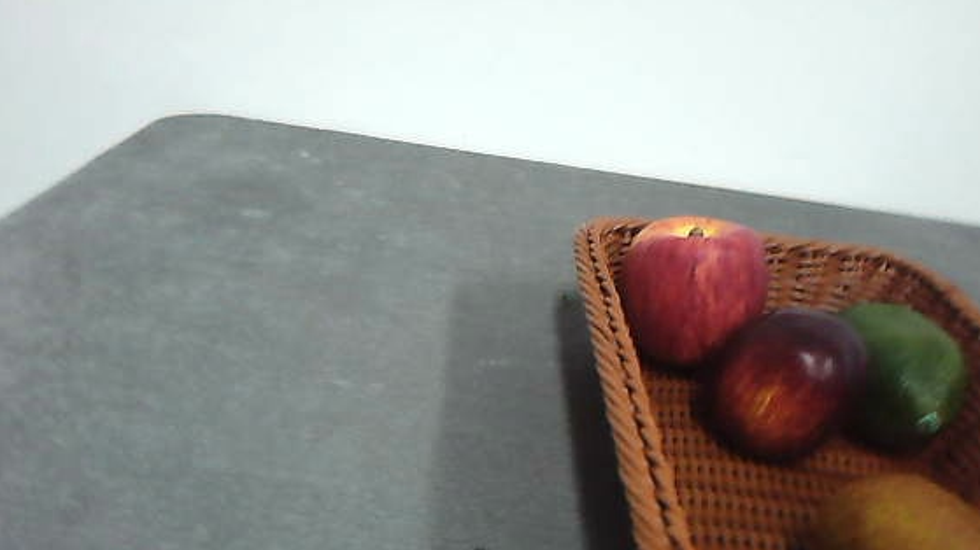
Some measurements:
A scan reads the image's pixels row by row starting from the top. Which does it reach first, the red apple or the dark red fruit at (784, 380)? the red apple
With y measured upward from the image's bottom edge, is the y of the red apple less than the y of the dark red fruit at (784, 380)? no
In a mirror-image copy of this photo, is the green fruit at (907, 370) to the right or left of the red apple? left
